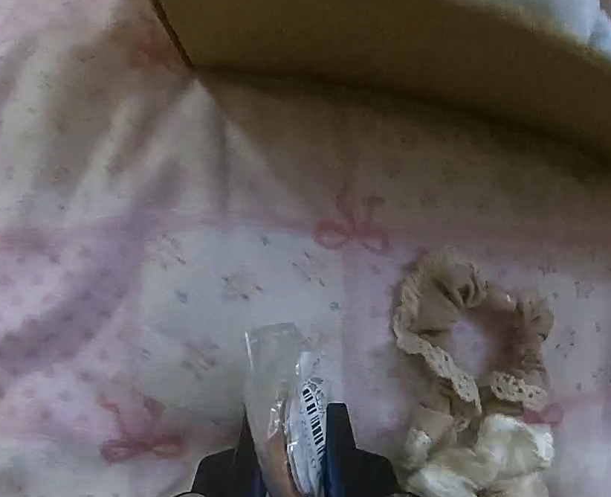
<question>What's the camera's distance to point (250, 446)?</question>
<answer>9.3 cm</answer>
<question>What's the depth to point (360, 376)?</question>
<answer>13.1 cm</answer>
<question>What depth does the camera see point (478, 449) at?</question>
<answer>10.6 cm</answer>
<question>Tell which is farther away: point (47, 434) or point (368, 134).</question>
<answer>Point (368, 134)</answer>
<question>Estimate the distance between the camera and point (597, 63).</question>
<answer>7.4 cm</answer>
<question>Give the depth of point (285, 6) relative to the camera.</question>
<answer>8.7 cm</answer>
